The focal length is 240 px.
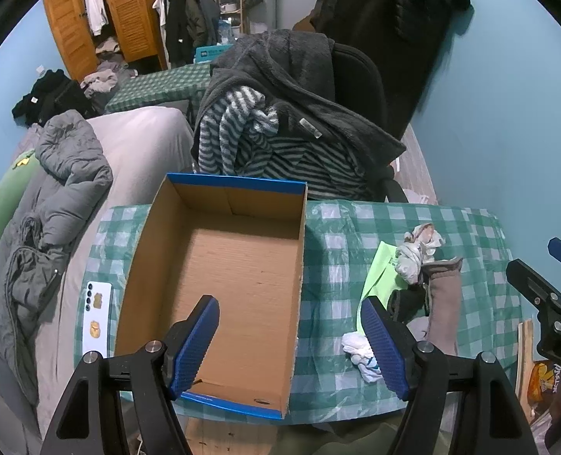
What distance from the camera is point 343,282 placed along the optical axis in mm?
375

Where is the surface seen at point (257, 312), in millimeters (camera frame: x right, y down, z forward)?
(-36, 132, 353)

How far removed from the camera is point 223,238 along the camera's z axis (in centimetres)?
41.1

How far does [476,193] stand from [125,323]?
2.969 feet

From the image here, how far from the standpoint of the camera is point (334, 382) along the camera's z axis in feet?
0.987

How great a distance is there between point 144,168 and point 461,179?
1.210 m

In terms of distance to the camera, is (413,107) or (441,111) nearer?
(441,111)

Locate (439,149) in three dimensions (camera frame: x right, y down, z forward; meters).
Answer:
(0.633, -0.321, 0.762)

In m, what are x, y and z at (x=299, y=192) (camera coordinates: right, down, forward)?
(0.028, -0.051, 0.340)

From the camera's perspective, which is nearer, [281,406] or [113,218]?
[281,406]

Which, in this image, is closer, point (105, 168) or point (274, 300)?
point (274, 300)

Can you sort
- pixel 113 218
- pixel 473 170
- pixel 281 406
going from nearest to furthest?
1. pixel 281 406
2. pixel 113 218
3. pixel 473 170

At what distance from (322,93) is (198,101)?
116.3 centimetres

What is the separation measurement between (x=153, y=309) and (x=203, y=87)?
1389 mm

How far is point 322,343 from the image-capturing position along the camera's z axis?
0.331 metres

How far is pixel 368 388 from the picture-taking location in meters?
0.292

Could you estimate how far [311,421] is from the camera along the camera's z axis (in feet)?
0.888

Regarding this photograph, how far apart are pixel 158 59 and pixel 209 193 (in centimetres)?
219.5

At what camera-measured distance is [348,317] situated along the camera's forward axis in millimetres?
349

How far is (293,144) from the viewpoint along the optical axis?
0.584 meters

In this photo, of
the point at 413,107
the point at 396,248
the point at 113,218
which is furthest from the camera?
the point at 413,107

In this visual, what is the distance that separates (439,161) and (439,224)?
0.524m

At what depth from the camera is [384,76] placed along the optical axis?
0.799m
